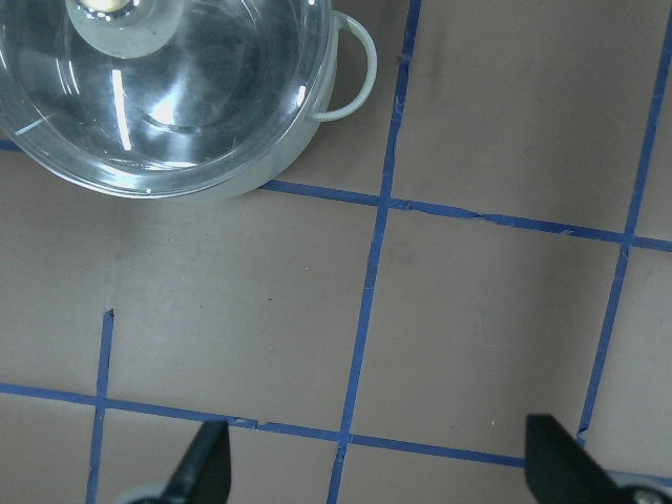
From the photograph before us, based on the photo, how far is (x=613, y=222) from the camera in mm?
464

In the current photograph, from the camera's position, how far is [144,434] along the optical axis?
49.2 cm

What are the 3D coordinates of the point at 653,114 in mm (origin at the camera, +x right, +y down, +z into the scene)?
(293, -127, 451)

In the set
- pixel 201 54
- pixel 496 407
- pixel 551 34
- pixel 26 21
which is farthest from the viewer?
pixel 496 407

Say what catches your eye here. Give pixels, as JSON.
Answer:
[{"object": "lid", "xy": [159, 95]}]

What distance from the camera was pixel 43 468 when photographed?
497 millimetres

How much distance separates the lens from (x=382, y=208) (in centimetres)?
46.3

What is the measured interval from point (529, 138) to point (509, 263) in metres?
0.118

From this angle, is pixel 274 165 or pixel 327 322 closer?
pixel 274 165

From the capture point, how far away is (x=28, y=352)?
1.582 ft

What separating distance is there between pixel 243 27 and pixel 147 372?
33.5 cm

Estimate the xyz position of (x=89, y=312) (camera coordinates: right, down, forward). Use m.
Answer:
(-0.243, 0.059, 0.477)

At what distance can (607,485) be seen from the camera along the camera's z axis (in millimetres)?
111

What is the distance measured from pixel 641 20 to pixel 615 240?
20.2cm

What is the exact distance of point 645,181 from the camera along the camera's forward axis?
45.9cm

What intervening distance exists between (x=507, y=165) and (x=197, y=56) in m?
0.291

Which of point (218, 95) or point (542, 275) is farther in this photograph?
point (542, 275)

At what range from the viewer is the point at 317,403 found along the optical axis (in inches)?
19.18
